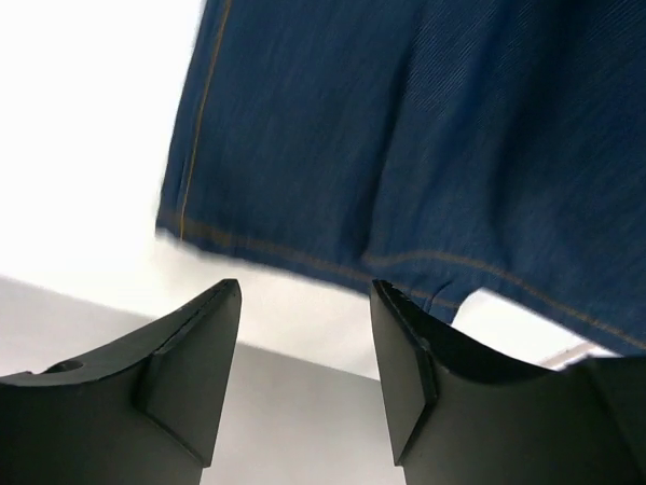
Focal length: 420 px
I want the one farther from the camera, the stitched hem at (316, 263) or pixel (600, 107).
the stitched hem at (316, 263)
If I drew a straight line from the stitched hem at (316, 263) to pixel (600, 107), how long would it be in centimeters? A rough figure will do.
13 centimeters
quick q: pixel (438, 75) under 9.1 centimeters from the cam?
no
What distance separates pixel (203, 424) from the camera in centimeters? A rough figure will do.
11 centimeters
